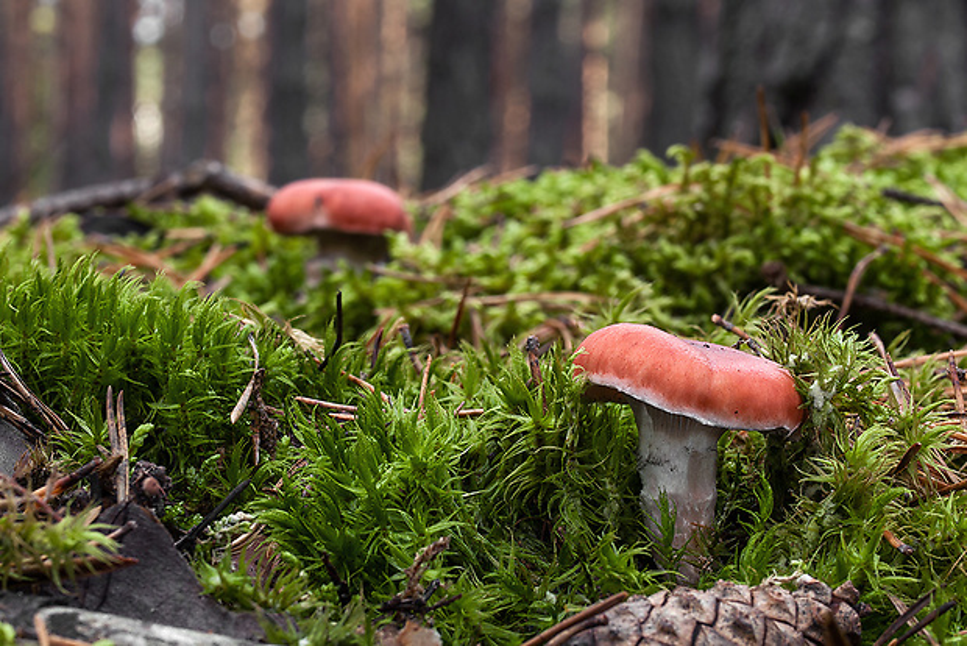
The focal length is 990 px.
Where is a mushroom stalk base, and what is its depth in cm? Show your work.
Position in the image: (677, 476)
Endpoints: (663, 411), (696, 578)
Size in the image = √((696 − 663)² + (578 − 411)²) = 170 px
Physical size ≈ 3.4 cm
Distance = focal length × physical size ÷ size in the image = 990 × 3.4 ÷ 170 = 19.8 cm
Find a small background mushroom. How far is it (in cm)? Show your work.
Position in the image: (340, 217)
Endpoints: (269, 205), (410, 228)
Size in the image = √((410 − 269)² + (228 − 205)²) = 143 px
Physical size ≈ 5.0 cm
Distance = focal length × physical size ÷ size in the image = 990 × 5.0 ÷ 143 = 34.6 cm
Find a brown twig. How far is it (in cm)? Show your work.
Position in the image: (119, 442)
Endpoints: (109, 386), (123, 501)
Size in the image = √((123 − 109)² + (501 − 386)²) = 116 px
Physical size ≈ 2.2 cm
Distance = focal length × physical size ÷ size in the image = 990 × 2.2 ÷ 116 = 18.8 cm
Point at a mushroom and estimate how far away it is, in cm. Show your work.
Position in the image: (683, 414)
Endpoints: (646, 326), (696, 576)
Size in the image = √((696 − 646)² + (576 − 326)²) = 255 px
Physical size ≈ 4.7 cm
Distance = focal length × physical size ÷ size in the image = 990 × 4.7 ÷ 255 = 18.2 cm
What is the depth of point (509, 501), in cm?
19.7
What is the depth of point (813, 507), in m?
0.190
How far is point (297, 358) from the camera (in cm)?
22.2
